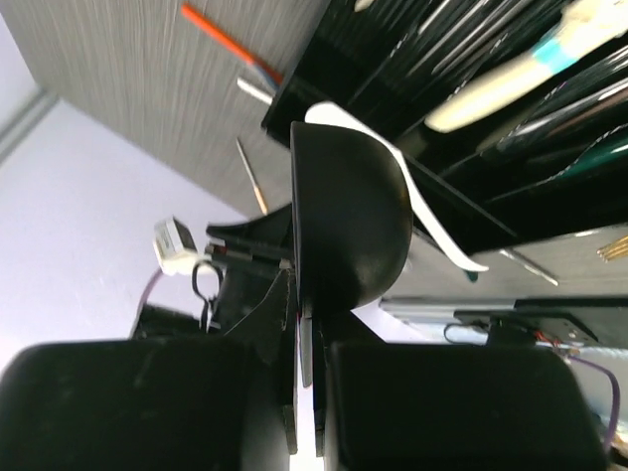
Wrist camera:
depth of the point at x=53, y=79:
57 centimetres
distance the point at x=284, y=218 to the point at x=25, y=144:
50 centimetres
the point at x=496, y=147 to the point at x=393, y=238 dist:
22 centimetres
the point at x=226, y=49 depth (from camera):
33 centimetres
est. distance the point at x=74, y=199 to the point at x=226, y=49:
44 centimetres
